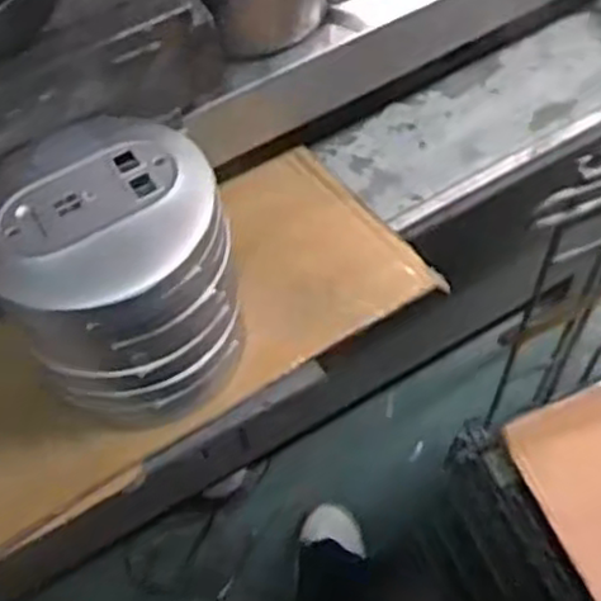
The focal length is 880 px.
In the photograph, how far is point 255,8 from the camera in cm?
56.8

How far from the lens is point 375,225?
64.8 centimetres

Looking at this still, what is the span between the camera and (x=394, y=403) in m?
1.31

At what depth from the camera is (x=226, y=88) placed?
1.955 feet

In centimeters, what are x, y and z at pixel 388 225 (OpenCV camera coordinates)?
(6.7, -5.8, 67.1)

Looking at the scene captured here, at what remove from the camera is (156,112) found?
542mm

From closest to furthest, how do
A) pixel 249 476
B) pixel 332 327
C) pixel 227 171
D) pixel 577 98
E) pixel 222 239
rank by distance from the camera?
1. pixel 222 239
2. pixel 332 327
3. pixel 227 171
4. pixel 577 98
5. pixel 249 476

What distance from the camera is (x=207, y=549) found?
1.23 meters

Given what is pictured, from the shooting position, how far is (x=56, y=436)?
55.3 centimetres

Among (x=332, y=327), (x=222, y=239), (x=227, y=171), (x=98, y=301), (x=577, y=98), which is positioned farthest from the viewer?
(x=577, y=98)

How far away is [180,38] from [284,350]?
0.690ft

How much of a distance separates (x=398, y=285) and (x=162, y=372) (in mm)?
182

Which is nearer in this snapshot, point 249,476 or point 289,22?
point 289,22

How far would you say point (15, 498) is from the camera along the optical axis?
52.7cm

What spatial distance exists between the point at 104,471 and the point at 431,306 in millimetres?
819

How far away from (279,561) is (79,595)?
268 mm

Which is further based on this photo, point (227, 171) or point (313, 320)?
point (227, 171)

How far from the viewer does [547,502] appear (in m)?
0.76

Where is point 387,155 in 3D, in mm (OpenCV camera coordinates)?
(72, -121, 719)

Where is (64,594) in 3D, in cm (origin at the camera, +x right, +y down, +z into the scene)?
(-31.1, 38.0, 119.7)

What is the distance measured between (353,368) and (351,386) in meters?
0.03

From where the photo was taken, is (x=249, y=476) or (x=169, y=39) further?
(x=249, y=476)

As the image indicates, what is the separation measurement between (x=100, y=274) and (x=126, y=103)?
0.13 metres
